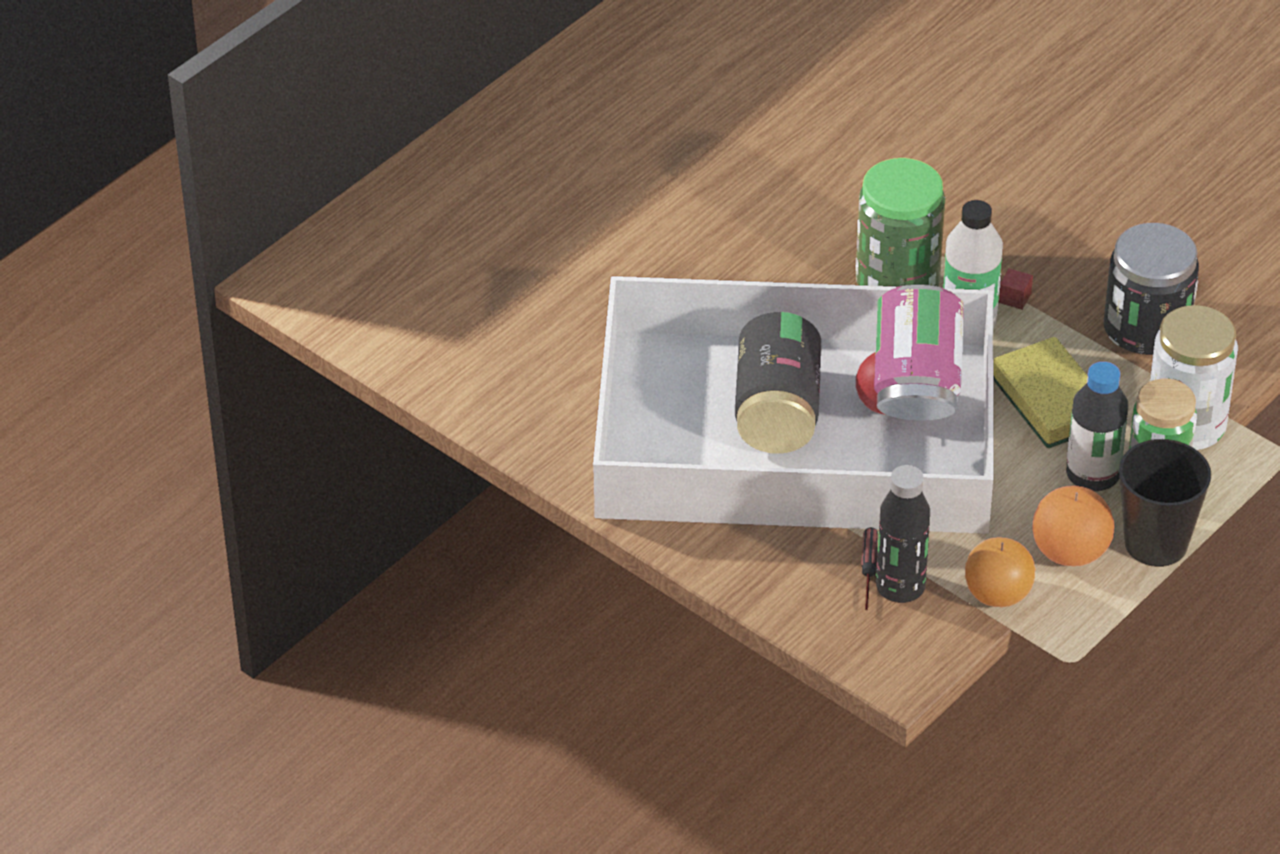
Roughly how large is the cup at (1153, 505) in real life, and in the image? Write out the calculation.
Actual span ≈ 11.9 cm
Edges: (1136, 559), (1175, 441)
Span in the image = √((1175 − 1136)² + (559 − 441)²) = 124 px
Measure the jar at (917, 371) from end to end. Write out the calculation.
Actual span ≈ 13.0 cm
Edges: (916, 419), (921, 285)
Span in the image = √((921 − 916)² + (419 − 285)²) = 134 px
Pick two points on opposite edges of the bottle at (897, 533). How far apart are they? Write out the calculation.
Actual span ≈ 4.6 cm
Edges: (879, 532), (928, 535)
Span in the image = √((928 − 879)² + (535 − 532)²) = 49 px
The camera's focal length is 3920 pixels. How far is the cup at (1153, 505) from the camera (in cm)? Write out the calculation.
Distance from the camera = focal length × actual span / span in the image = 3920 × 11.9 / 124 = 376.2 cm
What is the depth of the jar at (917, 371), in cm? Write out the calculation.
Distance from the camera = focal length × actual span / span in the image = 3920 × 13.0 / 134 = 380.3 cm
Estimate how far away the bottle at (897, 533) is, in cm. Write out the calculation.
Distance from the camera = focal length × actual span / span in the image = 3920 × 4.6 / 49 = 368.0 cm
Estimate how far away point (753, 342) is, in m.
3.854
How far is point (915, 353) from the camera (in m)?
3.763
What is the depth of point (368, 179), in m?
4.139
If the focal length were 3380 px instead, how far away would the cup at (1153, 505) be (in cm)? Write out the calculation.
Distance from the camera = focal length × actual span / span in the image = 3380 × 11.9 / 124 = 324.4 cm
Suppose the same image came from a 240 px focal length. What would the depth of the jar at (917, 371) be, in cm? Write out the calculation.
Distance from the camera = focal length × actual span / span in the image = 240 × 13.0 / 134 = 23.3 cm
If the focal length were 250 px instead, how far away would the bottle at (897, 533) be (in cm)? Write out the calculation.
Distance from the camera = focal length × actual span / span in the image = 250 × 4.6 / 49 = 23.5 cm
